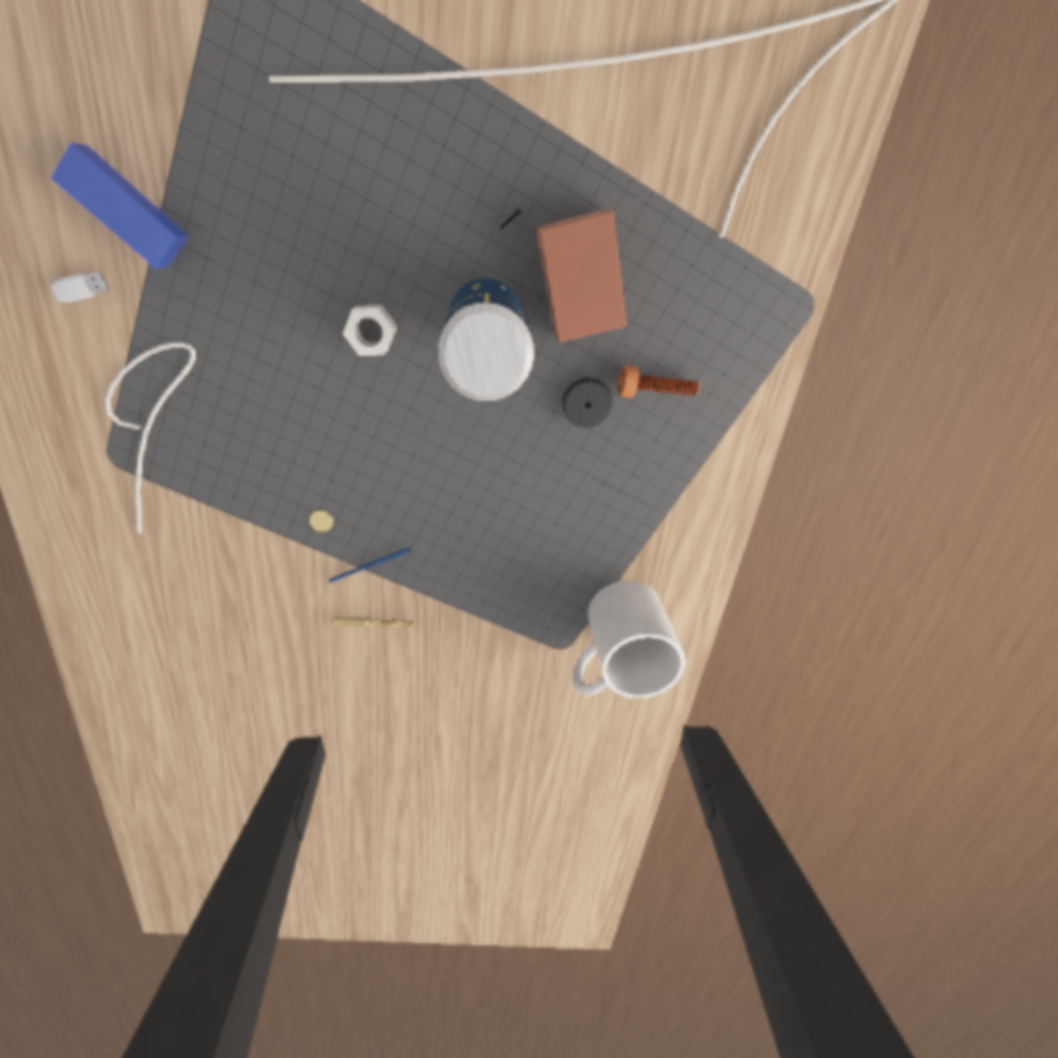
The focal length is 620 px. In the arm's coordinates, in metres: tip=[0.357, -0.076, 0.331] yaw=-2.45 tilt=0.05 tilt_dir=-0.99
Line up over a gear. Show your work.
Gear: pixel (594, 401)
Where the gripper would land: (489, 364)
Error right in the image ≈ 0.081 m
Error up in the image ≈ -0.028 m
Image right, in the arm's axes = (cos(yaw), sin(yaw)) = (cos(-2.45), sin(-2.45)) = (-0.770, -0.638)
Image up, in the arm's axes = (-sin(yaw), cos(yaw)) = (0.638, -0.770)
Move = error right × image right + error up × image up = 0.081 × (-0.770, -0.638) + (-0.028) × (0.638, -0.770) = (-0.080, -0.030) m
New position = tip + move = (0.357, -0.076) + (-0.080, -0.030) = (0.277, -0.106) m
Distance to move = √((-0.080)² + (-0.030)²) = 0.085 m
Lined up already (within 0.02 m)? 0.085 ≥ 0.02, so no
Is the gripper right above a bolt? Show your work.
Bolt: pixel (654, 383)
Where the gripper would land: (489, 364)
Error right in the image ≈ 0.125 m
Error up in the image ≈ -0.014 m
Image right, in the arm's axes = (cos(yaw), sin(yaw)) = (cos(-2.45), sin(-2.45)) = (-0.770, -0.638)
Image up, in the arm's axes = (-sin(yaw), cos(yaw)) = (0.638, -0.770)
Move = error right × image right + error up × image up = 0.125 × (-0.770, -0.638) + (-0.014) × (0.638, -0.770) = (-0.105, -0.069) m
New position = tip + move = (0.357, -0.076) + (-0.105, -0.069) = (0.252, -0.145) m
Distance to move = √((-0.105)² + (-0.069)²) = 0.126 m
Lined up (within 0.02 m)? 0.126 ≥ 0.02, so no
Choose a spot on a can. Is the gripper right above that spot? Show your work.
Can: pixel (485, 342)
Where the gripper would land: (489, 364)
Error right in the image ≈ -0.001 m
Error up in the image ≈ 0.043 m
Image right, in the arm's axes = (cos(yaw), sin(yaw)) = (cos(-2.45), sin(-2.45)) = (-0.770, -0.638)
Image up, in the arm's axes = (-sin(yaw), cos(yaw)) = (0.638, -0.770)
Move = error right × image right + error up × image up = -0.001 × (-0.770, -0.638) + 0.043 × (0.638, -0.770) = (0.028, -0.032) m
New position = tip + move = (0.357, -0.076) + (0.028, -0.032) = (0.385, -0.108) m
Distance to move = √(0.028² + (-0.032)²) = 0.043 m
Lined up (within 0.02 m)? 0.043 ≥ 0.02, so no
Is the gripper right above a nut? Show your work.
Nut: pixel (360, 339)
Where the gripper would land: (489, 364)
Error right in the image ≈ -0.094 m
Error up in the image ≈ 0.022 m
Image right, in the arm's axes = (cos(yaw), sin(yaw)) = (cos(-2.45), sin(-2.45)) = (-0.770, -0.638)
Image up, in the arm's axes = (-sin(yaw), cos(yaw)) = (0.638, -0.770)
Move = error right × image right + error up × image up = -0.094 × (-0.770, -0.638) + 0.022 × (0.638, -0.770) = (0.086, 0.043) m
New position = tip + move = (0.357, -0.076) + (0.086, 0.043) = (0.443, -0.033) m
Distance to move = √(0.086² + 0.043²) = 0.096 m
Lined up (within 0.02 m)? 0.096 ≥ 0.02, so no
